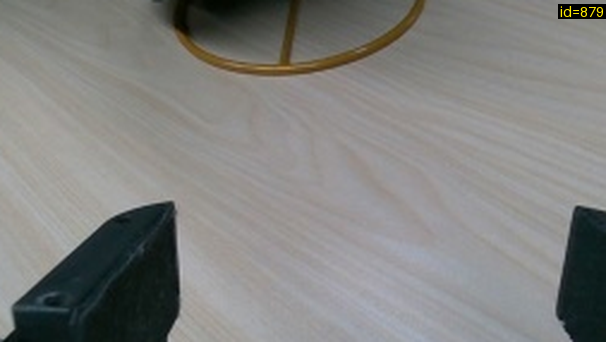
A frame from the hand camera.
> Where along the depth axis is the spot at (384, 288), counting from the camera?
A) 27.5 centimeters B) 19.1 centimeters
B
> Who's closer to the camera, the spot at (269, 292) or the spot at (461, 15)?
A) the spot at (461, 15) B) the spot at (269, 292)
B
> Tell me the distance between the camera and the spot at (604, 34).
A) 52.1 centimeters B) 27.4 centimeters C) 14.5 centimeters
B
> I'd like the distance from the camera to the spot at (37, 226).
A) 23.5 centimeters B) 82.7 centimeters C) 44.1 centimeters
A
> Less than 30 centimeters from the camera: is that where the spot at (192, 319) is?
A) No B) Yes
B
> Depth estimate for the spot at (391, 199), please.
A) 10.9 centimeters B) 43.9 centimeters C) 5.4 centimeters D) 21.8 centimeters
D
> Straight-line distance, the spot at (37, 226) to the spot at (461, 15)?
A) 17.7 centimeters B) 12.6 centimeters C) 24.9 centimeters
C
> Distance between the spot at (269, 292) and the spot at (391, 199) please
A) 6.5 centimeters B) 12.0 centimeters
A
